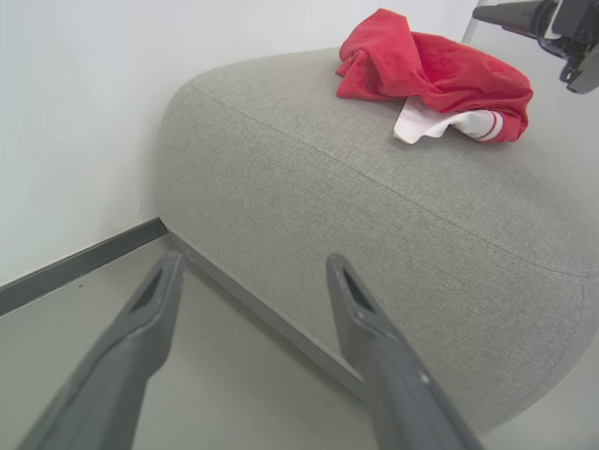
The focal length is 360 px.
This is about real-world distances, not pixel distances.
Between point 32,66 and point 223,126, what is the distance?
21.9 centimetres

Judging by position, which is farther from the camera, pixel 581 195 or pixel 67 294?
pixel 67 294

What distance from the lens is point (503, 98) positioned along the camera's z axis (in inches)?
16.32

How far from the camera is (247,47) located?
2.033 ft

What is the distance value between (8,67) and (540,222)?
21.59 inches

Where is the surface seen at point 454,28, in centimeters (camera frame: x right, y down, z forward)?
(55.0, -69.9, 138.1)

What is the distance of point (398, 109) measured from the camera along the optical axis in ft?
1.451

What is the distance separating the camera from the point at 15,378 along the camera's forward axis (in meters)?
0.394

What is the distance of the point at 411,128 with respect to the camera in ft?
1.328

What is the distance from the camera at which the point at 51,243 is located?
0.475 m

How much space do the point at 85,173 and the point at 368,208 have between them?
389 mm

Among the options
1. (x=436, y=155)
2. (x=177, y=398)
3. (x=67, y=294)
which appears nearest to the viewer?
(x=436, y=155)

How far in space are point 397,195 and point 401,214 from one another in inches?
0.76

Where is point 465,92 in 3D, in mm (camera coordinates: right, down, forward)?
(177, -143, 417)

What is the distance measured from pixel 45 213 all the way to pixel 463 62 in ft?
1.790

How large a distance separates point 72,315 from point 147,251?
6.92 inches

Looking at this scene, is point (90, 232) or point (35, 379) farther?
point (90, 232)

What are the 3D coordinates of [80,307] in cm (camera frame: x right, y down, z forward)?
(-33.7, 12.7, 49.9)

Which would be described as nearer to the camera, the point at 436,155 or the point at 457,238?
the point at 457,238

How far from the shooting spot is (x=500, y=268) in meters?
0.330

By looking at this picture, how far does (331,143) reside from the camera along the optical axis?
0.389 m

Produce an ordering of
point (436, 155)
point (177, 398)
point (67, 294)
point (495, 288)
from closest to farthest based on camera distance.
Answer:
1. point (495, 288)
2. point (436, 155)
3. point (177, 398)
4. point (67, 294)

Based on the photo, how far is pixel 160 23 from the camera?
1.525ft
